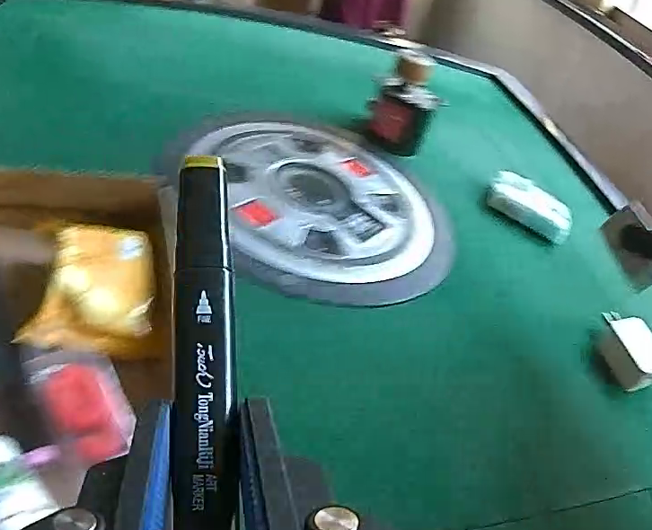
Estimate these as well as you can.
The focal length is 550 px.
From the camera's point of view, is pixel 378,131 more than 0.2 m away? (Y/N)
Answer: Y.
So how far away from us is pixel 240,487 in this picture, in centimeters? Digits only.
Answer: 9.8
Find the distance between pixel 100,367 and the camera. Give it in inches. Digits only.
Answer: 8.5
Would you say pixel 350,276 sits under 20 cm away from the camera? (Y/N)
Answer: N.
